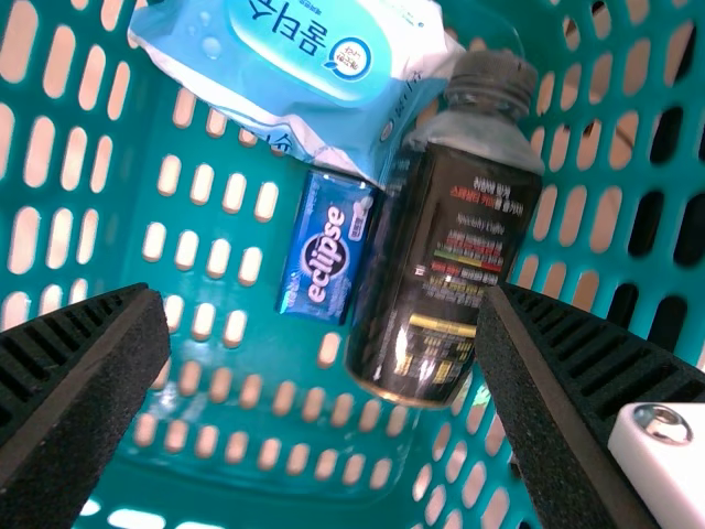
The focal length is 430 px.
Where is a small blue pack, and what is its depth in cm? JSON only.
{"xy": [327, 251], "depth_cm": 22.1}
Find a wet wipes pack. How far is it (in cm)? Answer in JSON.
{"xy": [320, 50], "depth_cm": 19.1}
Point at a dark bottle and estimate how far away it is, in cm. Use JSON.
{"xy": [446, 265], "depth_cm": 18.6}
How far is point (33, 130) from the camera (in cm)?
15.5
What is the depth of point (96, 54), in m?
0.174
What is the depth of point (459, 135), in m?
0.187
